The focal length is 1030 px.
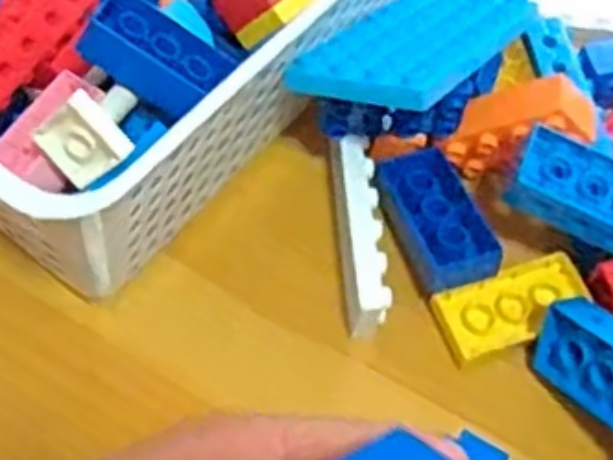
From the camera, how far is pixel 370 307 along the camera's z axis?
1.435ft

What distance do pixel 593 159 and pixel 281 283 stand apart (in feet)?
0.48

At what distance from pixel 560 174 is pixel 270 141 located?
135 mm

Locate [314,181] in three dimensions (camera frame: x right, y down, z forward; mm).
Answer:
(3, -23, 500)

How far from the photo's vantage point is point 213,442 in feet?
0.89

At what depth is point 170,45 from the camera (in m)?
0.43

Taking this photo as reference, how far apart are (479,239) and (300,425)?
20.6 centimetres

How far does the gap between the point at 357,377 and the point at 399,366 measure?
0.065 ft

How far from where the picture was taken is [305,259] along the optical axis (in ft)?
1.60

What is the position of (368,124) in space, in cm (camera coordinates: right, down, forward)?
(2.7, -4.8, 46.8)

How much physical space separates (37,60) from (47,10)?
2.3 centimetres

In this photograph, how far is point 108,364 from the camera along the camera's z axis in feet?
1.63

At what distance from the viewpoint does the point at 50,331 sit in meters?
0.49

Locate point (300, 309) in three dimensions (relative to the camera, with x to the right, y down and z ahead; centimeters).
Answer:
(-0.4, 3.6, 47.7)

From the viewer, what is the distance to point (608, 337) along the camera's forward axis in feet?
1.40

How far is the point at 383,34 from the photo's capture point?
1.522ft

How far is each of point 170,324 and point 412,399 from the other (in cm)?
11.4

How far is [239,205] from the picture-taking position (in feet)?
1.59
